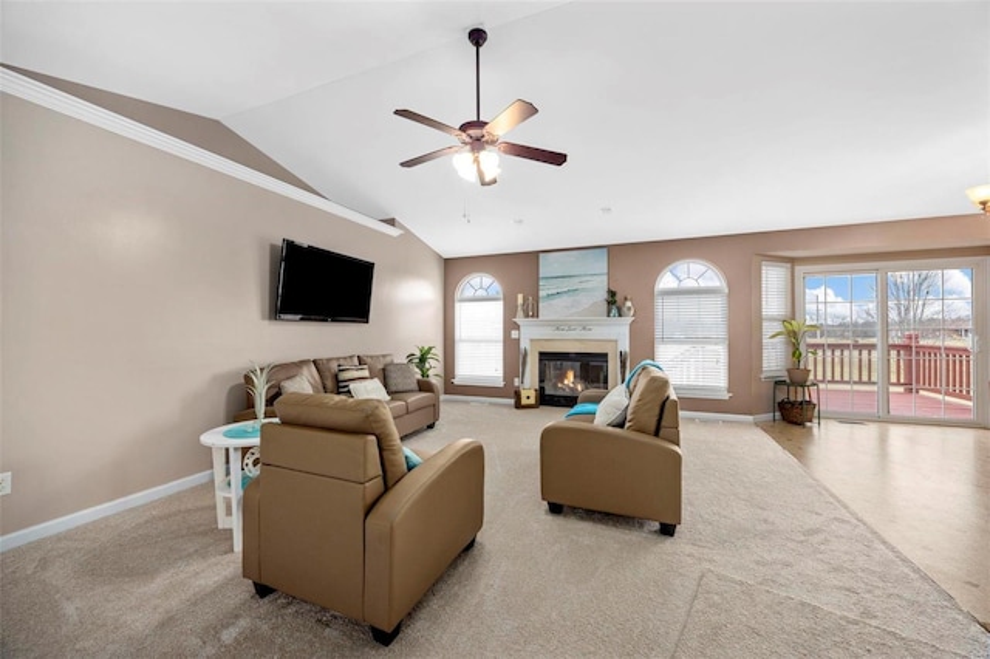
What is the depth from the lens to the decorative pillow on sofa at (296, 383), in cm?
353.5
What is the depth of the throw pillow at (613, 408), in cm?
272.3
